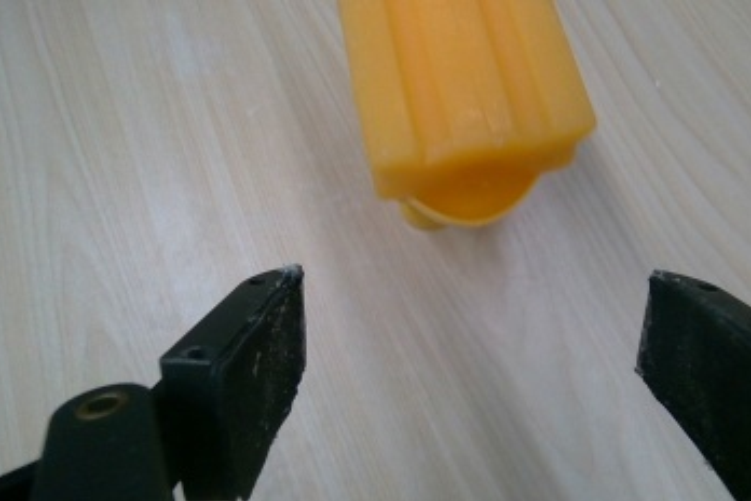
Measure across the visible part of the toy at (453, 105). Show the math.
Actual span ≈ 6.9 cm
Edge pixels: (361, 121), (583, 84)
Apparent span = √((583 − 361)² + (121 − 84)²) = 225 px
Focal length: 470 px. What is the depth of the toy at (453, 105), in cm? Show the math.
Depth = focal length × actual span / apparent span = 470 × 6.9 / 225 = 14.4 cm
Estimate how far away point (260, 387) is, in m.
0.077
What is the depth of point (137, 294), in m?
0.209
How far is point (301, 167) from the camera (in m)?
0.228
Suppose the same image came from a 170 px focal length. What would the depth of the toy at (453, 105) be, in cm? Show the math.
Depth = focal length × actual span / apparent span = 170 × 6.9 / 225 = 5.2 cm
